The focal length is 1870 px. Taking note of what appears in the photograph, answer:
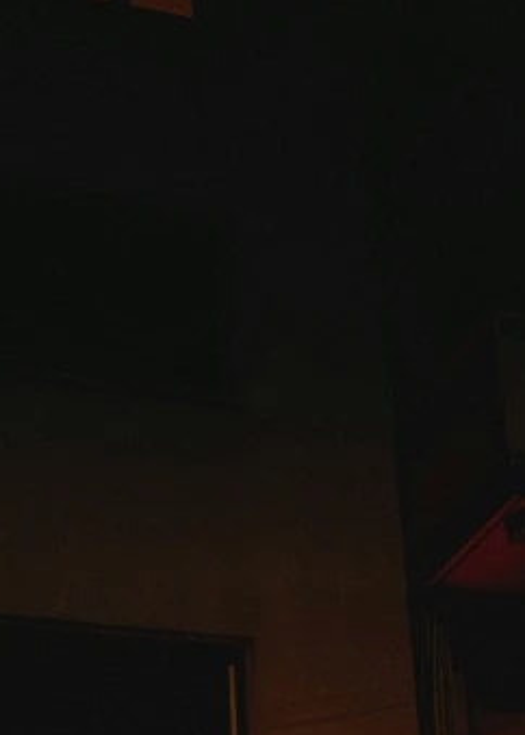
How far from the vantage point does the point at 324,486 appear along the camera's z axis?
48.1 feet

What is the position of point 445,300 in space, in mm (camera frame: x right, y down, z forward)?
(1698, -622, 17316)

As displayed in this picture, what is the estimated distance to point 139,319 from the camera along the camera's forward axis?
15312mm

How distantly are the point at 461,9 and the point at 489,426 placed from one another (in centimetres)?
500

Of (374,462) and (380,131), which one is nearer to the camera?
(374,462)

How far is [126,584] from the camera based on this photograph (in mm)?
13520

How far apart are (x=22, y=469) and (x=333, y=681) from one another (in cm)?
276

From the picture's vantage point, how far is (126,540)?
13.7 metres

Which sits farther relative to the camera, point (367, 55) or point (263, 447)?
point (367, 55)

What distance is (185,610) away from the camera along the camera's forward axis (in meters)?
13.6

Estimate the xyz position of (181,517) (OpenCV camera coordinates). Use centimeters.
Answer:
(-61, 112, 1401)

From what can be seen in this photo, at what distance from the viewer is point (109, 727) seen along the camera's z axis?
43.0 feet

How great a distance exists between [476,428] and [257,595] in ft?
7.47

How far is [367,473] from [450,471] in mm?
661

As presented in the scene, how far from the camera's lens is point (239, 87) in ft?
54.6

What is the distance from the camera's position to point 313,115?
660 inches

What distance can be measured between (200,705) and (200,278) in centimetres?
395

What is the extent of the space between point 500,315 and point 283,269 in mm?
2079

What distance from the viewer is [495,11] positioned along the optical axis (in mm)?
17601

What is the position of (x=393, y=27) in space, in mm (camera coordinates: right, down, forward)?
(1266, -3271, 18155)

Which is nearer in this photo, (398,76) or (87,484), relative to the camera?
(87,484)
